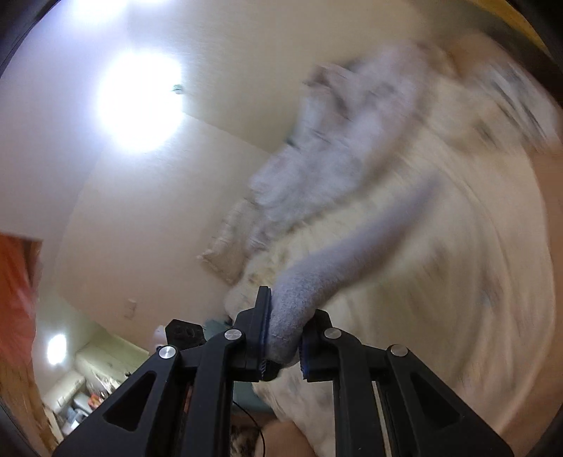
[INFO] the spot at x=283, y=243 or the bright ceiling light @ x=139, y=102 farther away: The bright ceiling light @ x=139, y=102
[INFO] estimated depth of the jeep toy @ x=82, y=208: Not in frame
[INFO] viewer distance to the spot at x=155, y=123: 5.2 ft
